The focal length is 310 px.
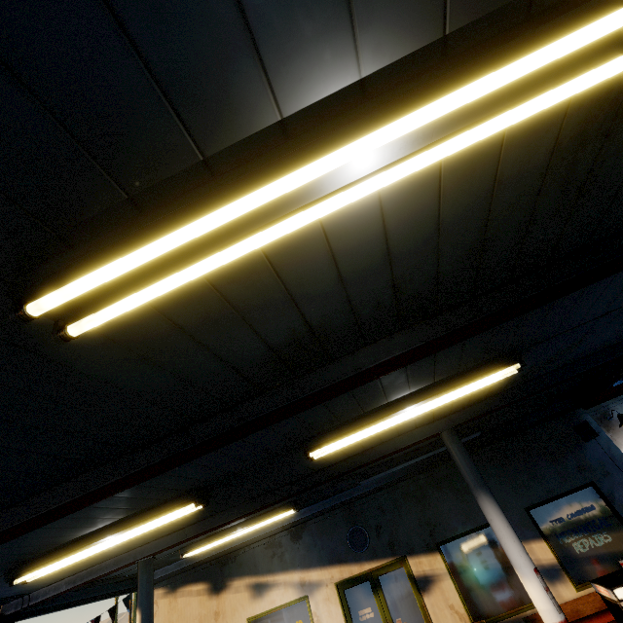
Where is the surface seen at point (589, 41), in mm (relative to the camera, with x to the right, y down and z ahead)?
(968, -941, 1085)

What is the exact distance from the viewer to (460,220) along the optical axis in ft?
6.16

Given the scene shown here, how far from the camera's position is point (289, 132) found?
1.21m

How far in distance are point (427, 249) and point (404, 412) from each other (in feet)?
9.30

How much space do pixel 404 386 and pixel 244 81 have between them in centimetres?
348

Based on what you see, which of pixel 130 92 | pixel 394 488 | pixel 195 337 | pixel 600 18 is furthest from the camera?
pixel 394 488

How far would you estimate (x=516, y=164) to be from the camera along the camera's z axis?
1685mm

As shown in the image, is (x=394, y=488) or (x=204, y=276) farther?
(x=394, y=488)

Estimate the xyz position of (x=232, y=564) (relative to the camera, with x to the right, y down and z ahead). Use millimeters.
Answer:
(-2232, 7108, 8766)

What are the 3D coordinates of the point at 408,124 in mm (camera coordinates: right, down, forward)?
(346, -669, 1112)

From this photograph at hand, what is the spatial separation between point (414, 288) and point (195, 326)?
1.52m

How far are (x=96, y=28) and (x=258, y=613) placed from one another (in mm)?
11161

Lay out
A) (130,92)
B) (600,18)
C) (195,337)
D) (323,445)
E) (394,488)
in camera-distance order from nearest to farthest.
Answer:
(130,92) → (600,18) → (195,337) → (323,445) → (394,488)

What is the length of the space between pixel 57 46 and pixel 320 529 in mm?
10271

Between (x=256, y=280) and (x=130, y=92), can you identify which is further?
(x=256, y=280)

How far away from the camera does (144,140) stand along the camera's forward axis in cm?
109

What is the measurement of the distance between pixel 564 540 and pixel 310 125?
1012 centimetres

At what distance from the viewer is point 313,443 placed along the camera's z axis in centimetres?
410

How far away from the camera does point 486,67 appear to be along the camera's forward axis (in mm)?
1137

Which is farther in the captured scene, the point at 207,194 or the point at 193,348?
the point at 193,348

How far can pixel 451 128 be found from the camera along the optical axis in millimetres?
1277

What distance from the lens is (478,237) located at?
2.05 metres

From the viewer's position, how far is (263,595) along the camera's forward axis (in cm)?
818
